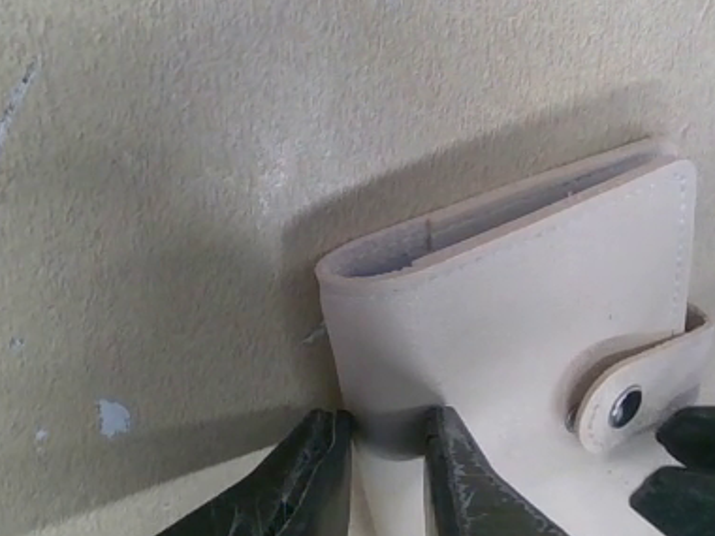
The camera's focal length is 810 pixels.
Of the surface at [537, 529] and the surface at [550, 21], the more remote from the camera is the surface at [550, 21].
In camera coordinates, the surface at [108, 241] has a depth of 12.1 cm.
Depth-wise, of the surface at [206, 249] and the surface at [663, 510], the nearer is the surface at [206, 249].
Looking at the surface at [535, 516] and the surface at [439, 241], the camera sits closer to the surface at [535, 516].
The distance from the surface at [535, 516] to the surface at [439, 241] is 6.2 cm.
